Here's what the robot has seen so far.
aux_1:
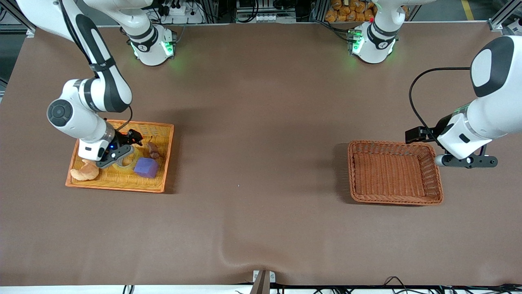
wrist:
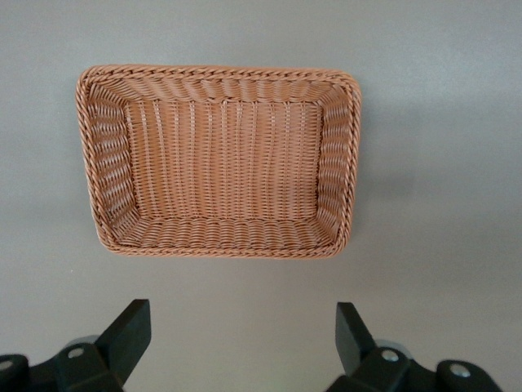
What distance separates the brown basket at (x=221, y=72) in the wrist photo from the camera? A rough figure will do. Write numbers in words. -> Thirty-seven centimetres.
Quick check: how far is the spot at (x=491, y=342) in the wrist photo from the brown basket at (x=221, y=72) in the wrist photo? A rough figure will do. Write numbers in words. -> Sixty-four centimetres.
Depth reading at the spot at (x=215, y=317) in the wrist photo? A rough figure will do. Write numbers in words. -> Fifty-four centimetres.
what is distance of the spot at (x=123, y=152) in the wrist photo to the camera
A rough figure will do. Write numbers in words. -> Forty-four centimetres.
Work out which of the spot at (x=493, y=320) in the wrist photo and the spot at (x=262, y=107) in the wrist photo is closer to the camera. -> The spot at (x=262, y=107) in the wrist photo.
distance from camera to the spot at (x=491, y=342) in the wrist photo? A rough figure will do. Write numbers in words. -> Fifty-six centimetres.
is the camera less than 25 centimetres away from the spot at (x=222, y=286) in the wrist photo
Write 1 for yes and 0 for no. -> 0
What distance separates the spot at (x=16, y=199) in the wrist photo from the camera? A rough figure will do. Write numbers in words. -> Forty-eight centimetres.
